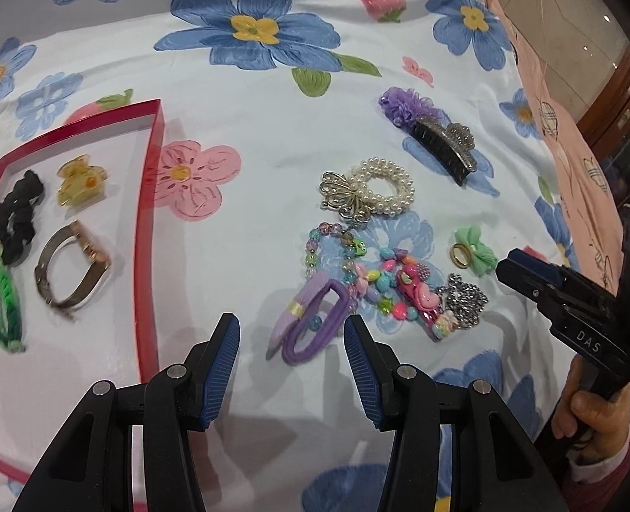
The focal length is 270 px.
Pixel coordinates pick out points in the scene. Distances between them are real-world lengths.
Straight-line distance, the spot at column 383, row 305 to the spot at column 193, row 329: 0.121 m.
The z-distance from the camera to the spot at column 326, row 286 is 0.144 m.
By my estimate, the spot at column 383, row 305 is 0.174 m from the camera.
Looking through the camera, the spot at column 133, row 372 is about 0.111 m away.
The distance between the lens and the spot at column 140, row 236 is 0.123 m.
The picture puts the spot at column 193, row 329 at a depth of 0.134 m.
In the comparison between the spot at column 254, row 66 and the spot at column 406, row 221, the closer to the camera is the spot at column 406, row 221.
